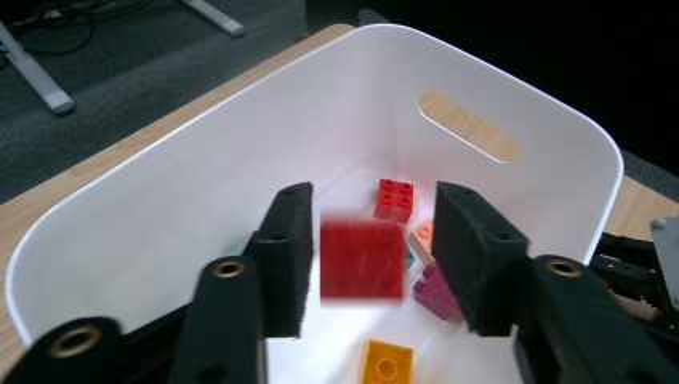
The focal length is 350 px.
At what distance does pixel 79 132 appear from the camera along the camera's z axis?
118.8 cm

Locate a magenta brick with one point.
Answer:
[436,290]

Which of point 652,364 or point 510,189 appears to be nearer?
point 652,364

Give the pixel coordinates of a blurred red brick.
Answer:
[362, 260]

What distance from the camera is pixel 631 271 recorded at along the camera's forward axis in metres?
0.236

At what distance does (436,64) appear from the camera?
9.59 inches

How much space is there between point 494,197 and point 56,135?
142.3 cm

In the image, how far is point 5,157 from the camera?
1.108 m

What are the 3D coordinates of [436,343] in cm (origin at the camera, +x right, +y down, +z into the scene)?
(7.2, 11.2, 25.7)

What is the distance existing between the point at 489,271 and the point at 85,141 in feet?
4.666

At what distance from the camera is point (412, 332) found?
26.4 centimetres

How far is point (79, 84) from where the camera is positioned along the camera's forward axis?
1.327 metres

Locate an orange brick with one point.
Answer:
(386, 362)

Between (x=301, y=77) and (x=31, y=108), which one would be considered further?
(x=31, y=108)

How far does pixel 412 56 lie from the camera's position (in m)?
0.251

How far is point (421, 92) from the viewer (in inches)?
10.43

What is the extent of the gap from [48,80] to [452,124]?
1517 mm

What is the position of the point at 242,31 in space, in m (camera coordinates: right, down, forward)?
(-0.442, -0.735, 1.573)

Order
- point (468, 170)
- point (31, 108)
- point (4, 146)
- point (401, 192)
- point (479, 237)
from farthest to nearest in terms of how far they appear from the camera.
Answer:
point (31, 108)
point (4, 146)
point (401, 192)
point (468, 170)
point (479, 237)

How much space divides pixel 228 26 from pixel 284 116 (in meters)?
1.578

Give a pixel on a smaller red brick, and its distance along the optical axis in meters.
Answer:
(393, 197), 0.307 meters
